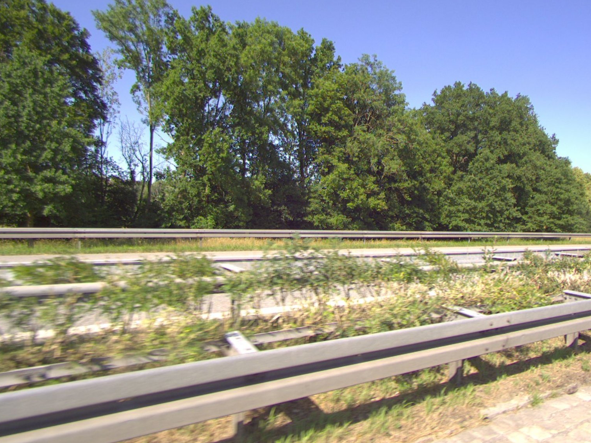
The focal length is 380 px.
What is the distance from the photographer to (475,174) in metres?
47.2

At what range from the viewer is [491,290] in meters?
3.62

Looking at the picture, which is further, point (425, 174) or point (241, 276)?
point (425, 174)

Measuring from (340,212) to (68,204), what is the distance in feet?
91.5

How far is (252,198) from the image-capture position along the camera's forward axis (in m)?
45.9

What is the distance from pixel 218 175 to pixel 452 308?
3454cm

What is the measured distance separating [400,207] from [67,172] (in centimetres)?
4130

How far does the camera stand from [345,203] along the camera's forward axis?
4645cm

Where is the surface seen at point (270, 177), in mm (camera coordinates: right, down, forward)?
(-2611, -4435, 40409)

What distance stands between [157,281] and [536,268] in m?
4.35

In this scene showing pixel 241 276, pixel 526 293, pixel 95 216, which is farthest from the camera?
pixel 95 216

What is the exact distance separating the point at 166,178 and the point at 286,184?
12747 mm

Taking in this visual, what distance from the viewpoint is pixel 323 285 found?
10.9ft

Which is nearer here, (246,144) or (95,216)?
(95,216)

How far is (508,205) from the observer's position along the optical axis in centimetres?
5494

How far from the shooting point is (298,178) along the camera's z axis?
5244 centimetres

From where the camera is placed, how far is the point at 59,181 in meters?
22.0

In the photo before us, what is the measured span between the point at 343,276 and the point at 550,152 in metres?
78.9

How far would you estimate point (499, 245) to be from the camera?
63.7ft

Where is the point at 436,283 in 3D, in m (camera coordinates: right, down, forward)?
(1.46, 0.62, 3.95)

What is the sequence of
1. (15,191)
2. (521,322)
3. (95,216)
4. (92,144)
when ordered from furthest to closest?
(95,216), (92,144), (15,191), (521,322)

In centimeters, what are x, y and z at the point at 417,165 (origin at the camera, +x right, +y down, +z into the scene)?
(1693, -746, 5290)
